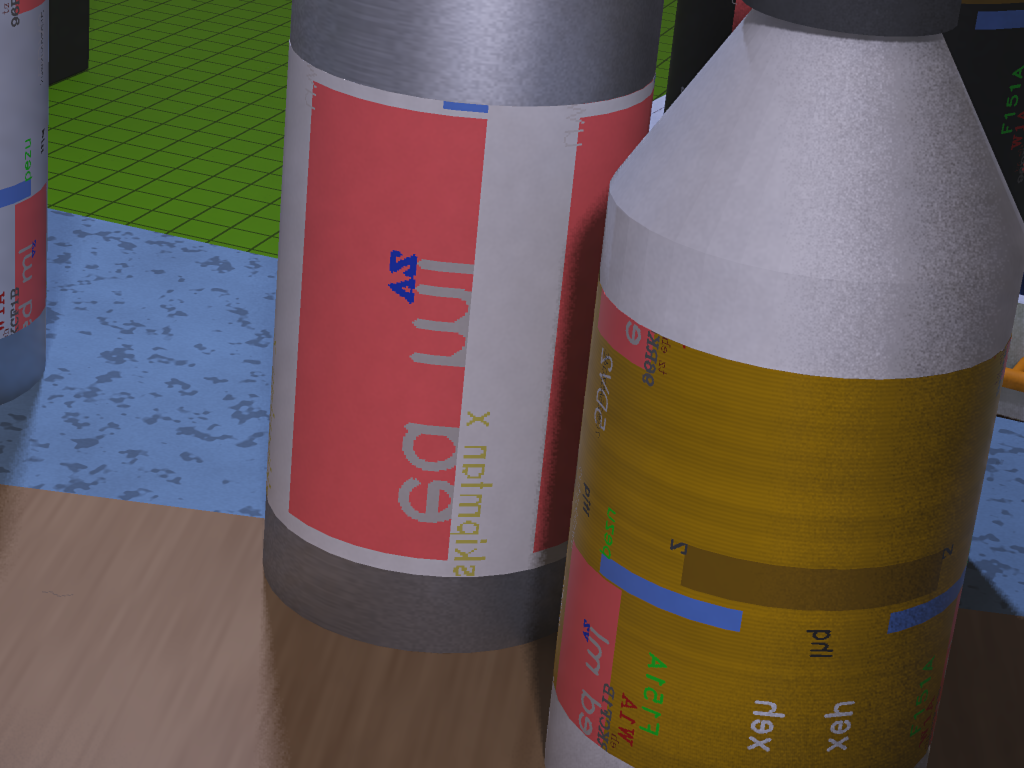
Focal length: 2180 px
**Which object has the greater depth, the point at (265, 469) or the point at (917, 325)?**
The point at (265, 469)

**Which object has the greater depth, the point at (489, 87) or the point at (917, 341)?**
The point at (489, 87)

**Which object has the greater depth, the point at (1003, 298) or the point at (199, 567)?**
The point at (199, 567)

**How far back from the lens is the point at (371, 217)?**
348 millimeters

